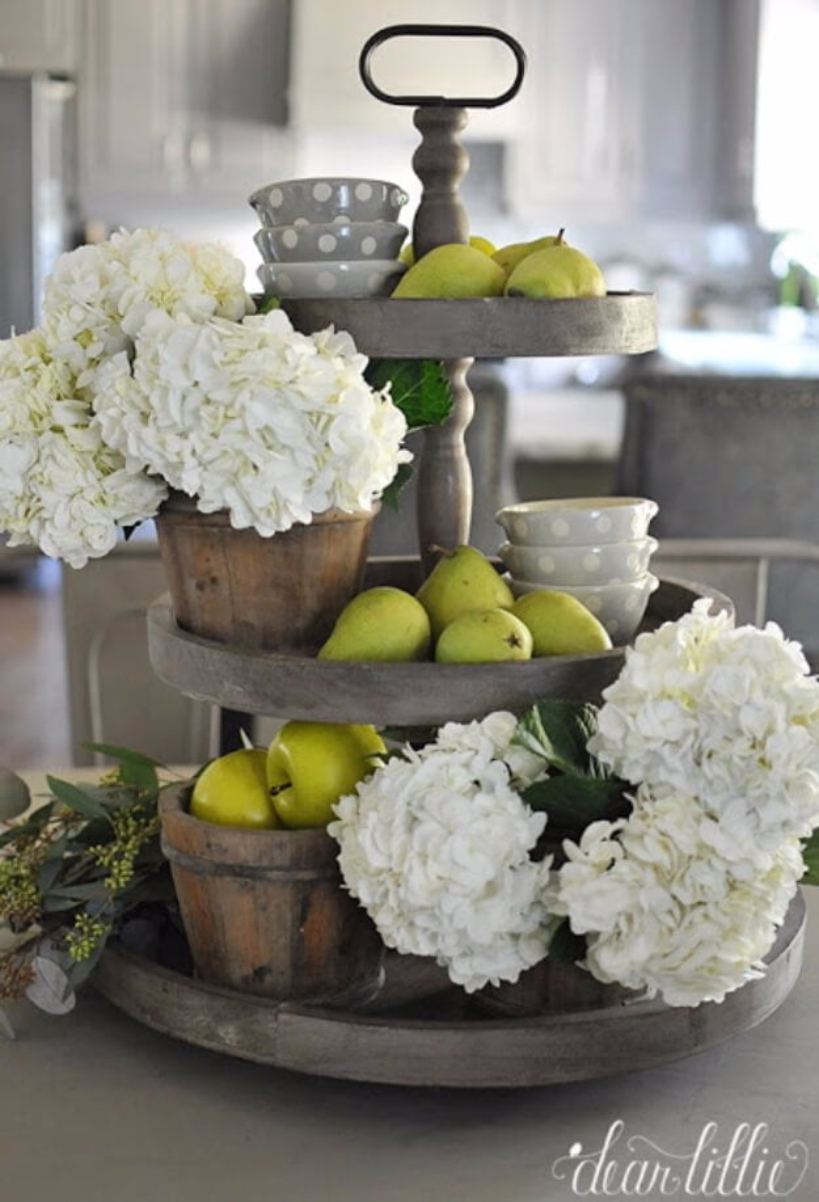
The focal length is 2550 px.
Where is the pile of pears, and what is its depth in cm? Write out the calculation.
Pixel: (463, 620)
Edge pixels: (337, 620), (596, 620)
Size in pixels = 596 − 337 = 259 px
Actual size ≈ 17.3 cm
Depth = focal length × actual size / size in pixels = 2550 × 17.3 / 259 = 170.3 cm
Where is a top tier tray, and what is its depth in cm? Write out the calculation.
Pixel: (486, 324)
Edge pixels: (292, 321), (654, 327)
Size in pixels = √((654 − 292)² + (327 − 321)²) = 362 px
Actual size ≈ 23.7 cm
Depth = focal length × actual size / size in pixels = 2550 × 23.7 / 362 = 166.9 cm
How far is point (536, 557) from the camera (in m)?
1.77
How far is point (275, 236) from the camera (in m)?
1.76
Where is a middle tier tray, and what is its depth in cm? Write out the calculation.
Pixel: (388, 680)
Edge pixels: (160, 677), (730, 606)
Size in pixels = √((730 − 160)² + (677 − 606)²) = 574 px
Actual size ≈ 37.0 cm
Depth = focal length × actual size / size in pixels = 2550 × 37.0 / 574 = 164.4 cm
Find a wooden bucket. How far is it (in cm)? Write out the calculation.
Pixel: (270, 910)
Edge pixels: (160, 815), (372, 994)
Size in pixels = √((372 − 160)² + (994 − 815)²) = 277 px
Actual size ≈ 18.2 cm
Depth = focal length × actual size / size in pixels = 2550 × 18.2 / 277 = 167.5 cm
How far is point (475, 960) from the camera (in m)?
1.60
